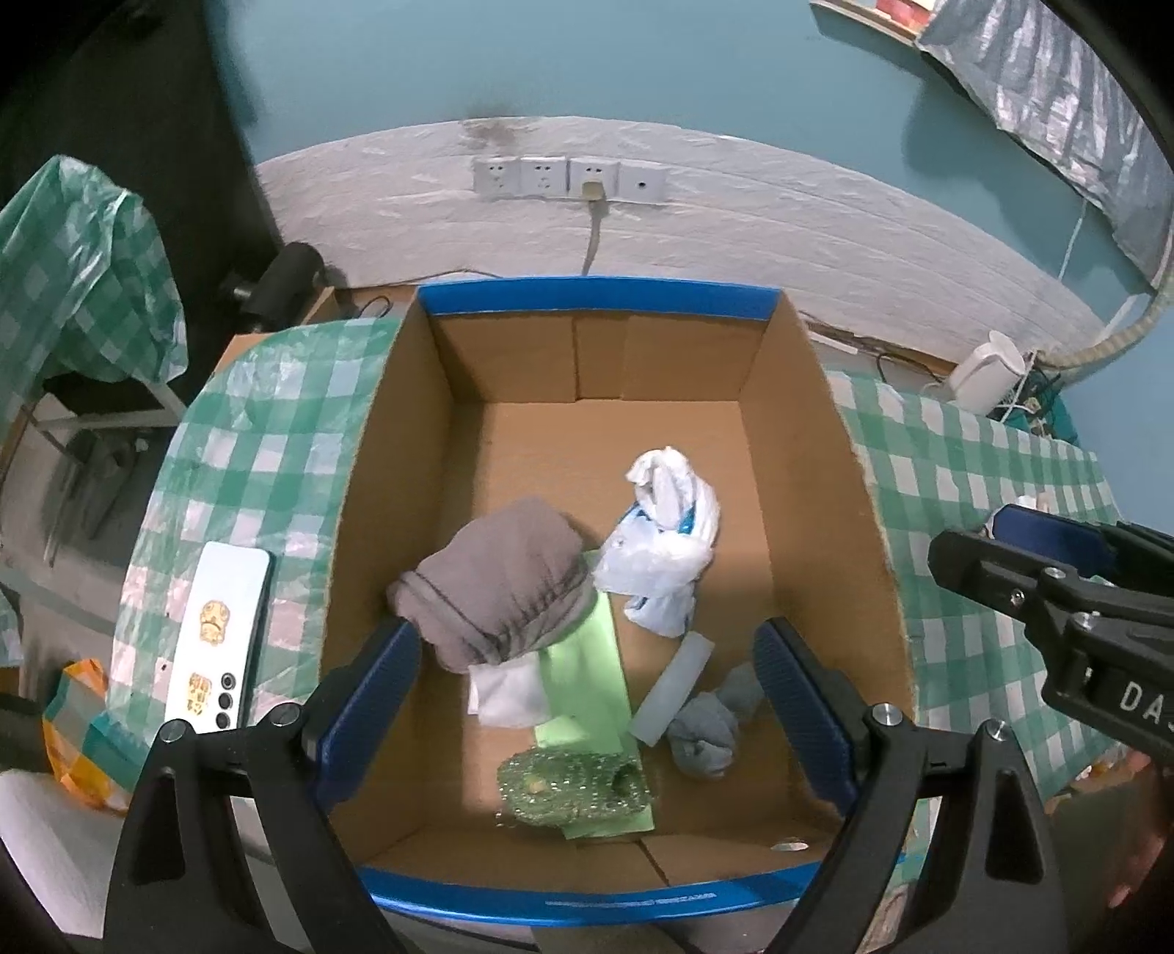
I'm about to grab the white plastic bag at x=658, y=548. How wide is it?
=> 5.6 centimetres.
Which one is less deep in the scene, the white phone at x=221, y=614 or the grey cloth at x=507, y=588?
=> The grey cloth.
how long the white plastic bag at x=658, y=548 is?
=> 9.6 centimetres.
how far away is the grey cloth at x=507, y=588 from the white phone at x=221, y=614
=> 23.5 centimetres.
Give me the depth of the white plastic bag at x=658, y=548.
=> 24.0 centimetres.
